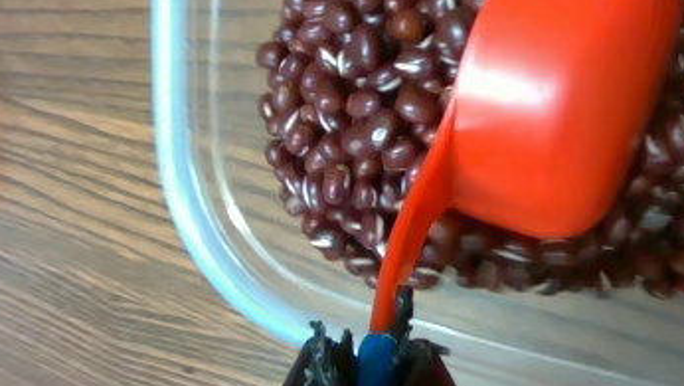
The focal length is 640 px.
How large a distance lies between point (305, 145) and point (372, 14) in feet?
0.097

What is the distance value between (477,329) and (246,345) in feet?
0.294

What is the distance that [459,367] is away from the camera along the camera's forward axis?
7.93 inches

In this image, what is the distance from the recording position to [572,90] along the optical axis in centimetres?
9.7

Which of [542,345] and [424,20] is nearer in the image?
[424,20]

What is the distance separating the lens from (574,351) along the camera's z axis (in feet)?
0.598

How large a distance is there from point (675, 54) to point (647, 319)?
89 millimetres

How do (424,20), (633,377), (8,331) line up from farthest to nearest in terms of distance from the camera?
(8,331) → (633,377) → (424,20)

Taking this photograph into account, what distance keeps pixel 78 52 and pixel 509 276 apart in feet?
0.639

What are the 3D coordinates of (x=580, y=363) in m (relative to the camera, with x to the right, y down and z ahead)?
(0.068, 0.048, 0.182)

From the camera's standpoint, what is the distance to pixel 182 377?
26.2cm

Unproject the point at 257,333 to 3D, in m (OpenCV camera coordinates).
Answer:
(-0.029, 0.050, 0.238)

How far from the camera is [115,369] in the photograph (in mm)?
281

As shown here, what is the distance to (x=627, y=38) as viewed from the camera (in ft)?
0.320

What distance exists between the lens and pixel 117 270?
266 mm

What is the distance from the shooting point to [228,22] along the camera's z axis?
0.213 m

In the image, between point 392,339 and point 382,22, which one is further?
point 382,22

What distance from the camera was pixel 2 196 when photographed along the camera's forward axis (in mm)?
292

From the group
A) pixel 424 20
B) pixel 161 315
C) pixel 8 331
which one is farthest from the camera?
pixel 8 331

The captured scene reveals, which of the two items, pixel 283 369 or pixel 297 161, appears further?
pixel 283 369

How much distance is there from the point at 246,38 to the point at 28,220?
142mm

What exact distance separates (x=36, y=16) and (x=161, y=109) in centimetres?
7.3

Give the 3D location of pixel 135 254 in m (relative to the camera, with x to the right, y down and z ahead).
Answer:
(-0.080, 0.023, 0.260)
